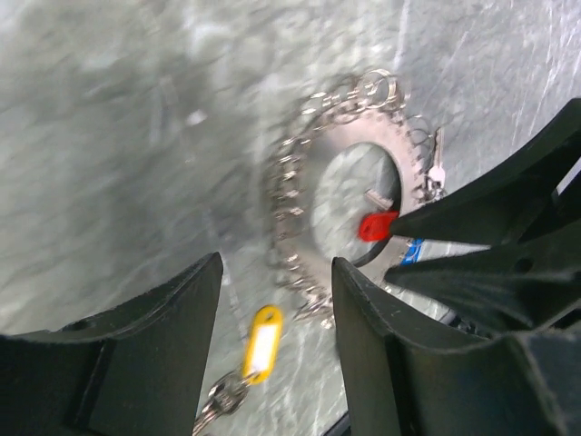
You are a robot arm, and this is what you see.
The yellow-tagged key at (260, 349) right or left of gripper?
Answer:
Left
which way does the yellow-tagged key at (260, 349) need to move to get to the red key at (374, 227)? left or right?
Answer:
Right
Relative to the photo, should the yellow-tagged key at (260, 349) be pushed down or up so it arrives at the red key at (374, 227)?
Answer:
Up
